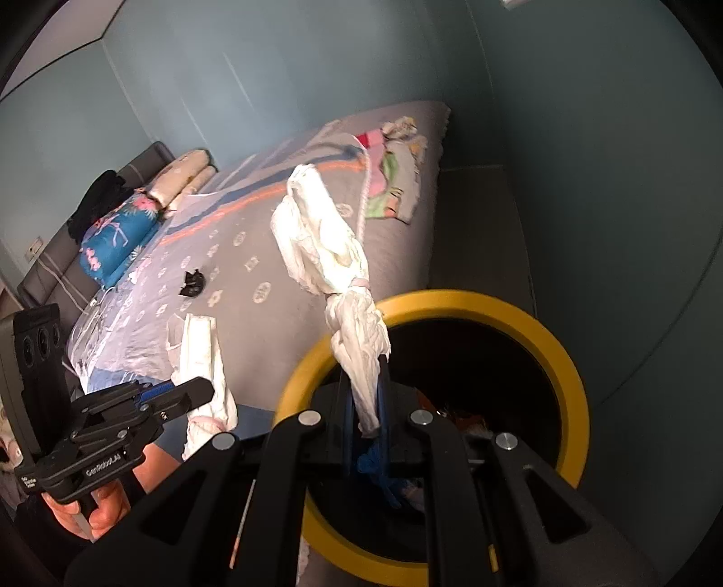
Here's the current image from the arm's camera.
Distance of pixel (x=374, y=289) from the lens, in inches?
Around 17.4 inches.

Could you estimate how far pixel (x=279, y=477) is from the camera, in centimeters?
Around 5.4 centimeters.

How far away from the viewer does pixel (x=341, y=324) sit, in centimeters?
Around 12.6 centimeters.

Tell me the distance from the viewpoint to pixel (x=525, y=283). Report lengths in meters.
Around 0.855 meters.

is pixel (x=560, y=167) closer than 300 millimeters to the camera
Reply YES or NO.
NO.

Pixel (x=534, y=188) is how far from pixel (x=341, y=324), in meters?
Around 0.873 meters.

